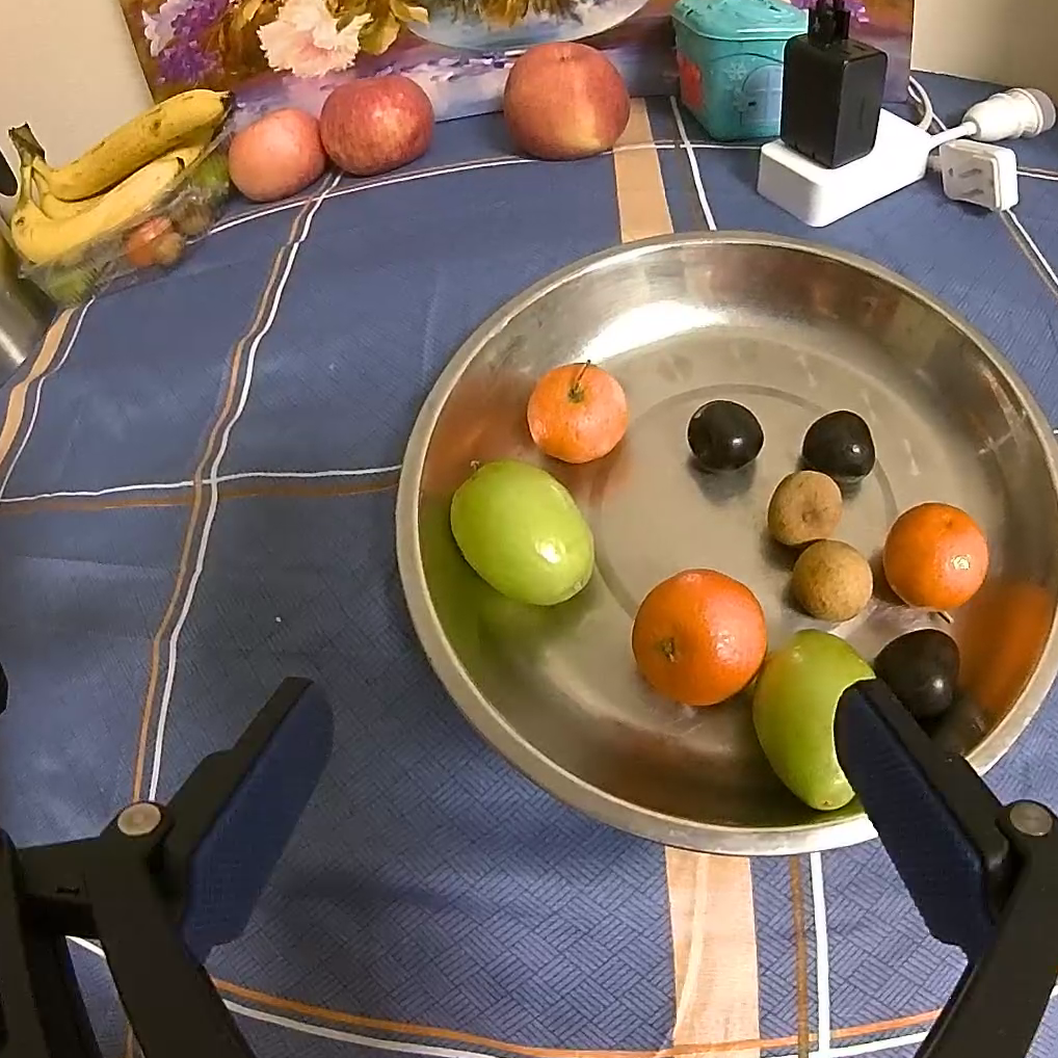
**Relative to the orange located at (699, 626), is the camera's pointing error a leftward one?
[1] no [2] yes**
2

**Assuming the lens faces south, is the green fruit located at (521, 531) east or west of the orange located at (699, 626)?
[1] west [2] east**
2

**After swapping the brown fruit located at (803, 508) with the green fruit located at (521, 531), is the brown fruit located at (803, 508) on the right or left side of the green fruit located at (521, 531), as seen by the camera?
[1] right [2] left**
2

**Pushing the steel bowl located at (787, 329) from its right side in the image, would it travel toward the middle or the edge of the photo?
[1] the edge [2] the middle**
2

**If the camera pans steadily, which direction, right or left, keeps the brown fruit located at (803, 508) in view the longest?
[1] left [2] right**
2

